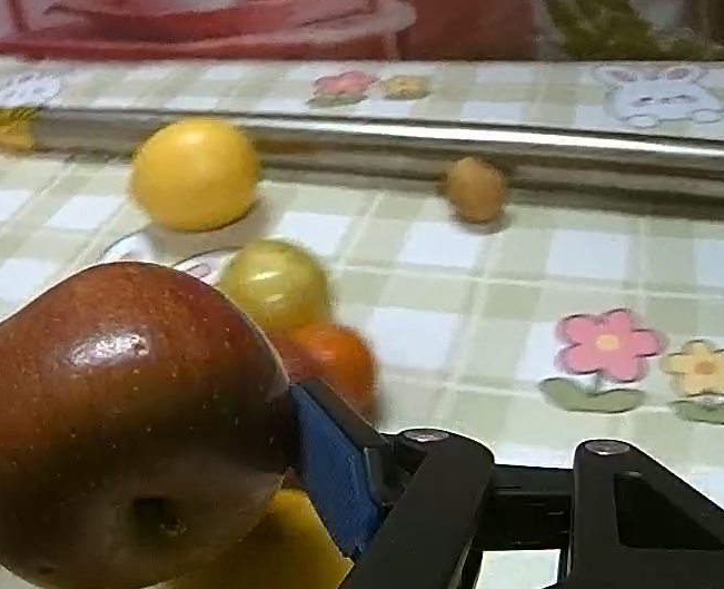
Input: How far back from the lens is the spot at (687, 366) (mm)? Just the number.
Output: 294
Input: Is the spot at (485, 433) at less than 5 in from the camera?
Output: no
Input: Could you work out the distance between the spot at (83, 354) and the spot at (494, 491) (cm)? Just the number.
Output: 5.9
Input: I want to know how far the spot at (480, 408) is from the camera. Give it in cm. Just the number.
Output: 29.4
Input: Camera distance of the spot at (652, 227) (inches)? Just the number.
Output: 14.2
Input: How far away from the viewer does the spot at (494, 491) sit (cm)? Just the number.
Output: 9.7
